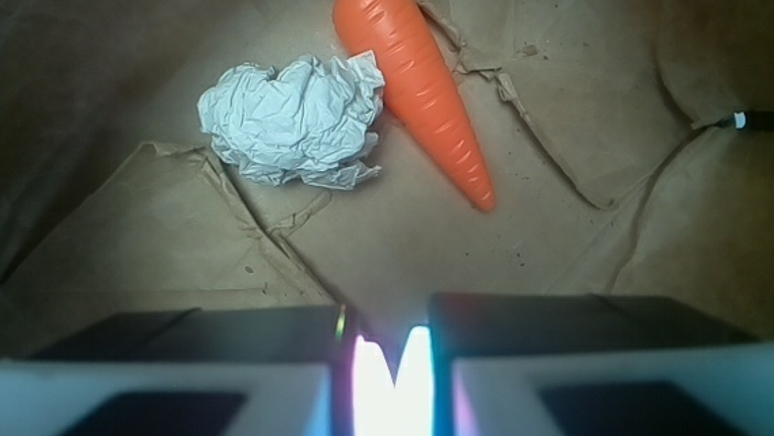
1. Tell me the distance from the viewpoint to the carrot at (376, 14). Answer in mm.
148 mm or so.
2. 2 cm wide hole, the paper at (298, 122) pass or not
No
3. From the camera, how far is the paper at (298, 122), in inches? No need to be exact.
Approximately 5 in.
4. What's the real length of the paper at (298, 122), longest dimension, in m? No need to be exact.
About 0.05 m, I think.
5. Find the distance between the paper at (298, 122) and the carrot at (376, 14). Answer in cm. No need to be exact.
That's roughly 5 cm.
